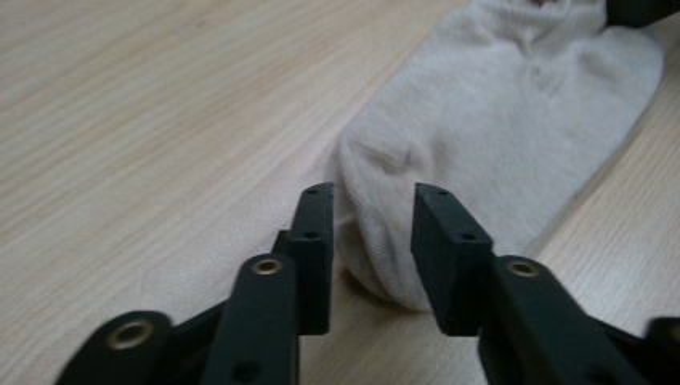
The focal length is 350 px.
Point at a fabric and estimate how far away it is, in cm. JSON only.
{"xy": [504, 113], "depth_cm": 13.4}
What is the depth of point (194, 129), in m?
0.146
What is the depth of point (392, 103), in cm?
13.3
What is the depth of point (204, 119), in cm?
14.8
